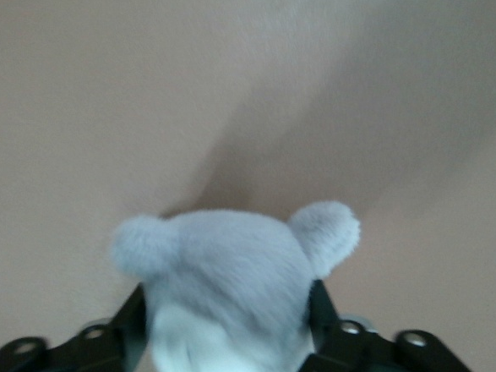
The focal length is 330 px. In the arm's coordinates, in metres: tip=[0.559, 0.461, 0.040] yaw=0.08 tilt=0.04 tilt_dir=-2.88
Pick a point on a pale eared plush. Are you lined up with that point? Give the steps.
Pale eared plush: pixel (235, 281)
Going straight down, the gripper lands at: (231, 291)
Gap right in the image ≈ 0.006 m
Gap up in the image ≈ 0.021 m
Image right, in the arm's axes = (cos(yaw), sin(yaw)) = (cos(0.08), sin(0.08)) = (0.997, 0.080)
Image up, in the arm's axes = (-sin(yaw), cos(yaw)) = (-0.080, 0.997)
Move = gap right * image right + gap up * image up = 0.006 * (0.997, 0.080) + 0.021 * (-0.080, 0.997) = (0.004, 0.021) m
New position = tip + move = (0.559, 0.461) + (0.004, 0.021) = (0.563, 0.482) m
Length of the move = sqrt(0.004^2 + 0.021^2) = 0.021 m
Lined up (within 0.02 m)? 0.021 >= 0.02, so no
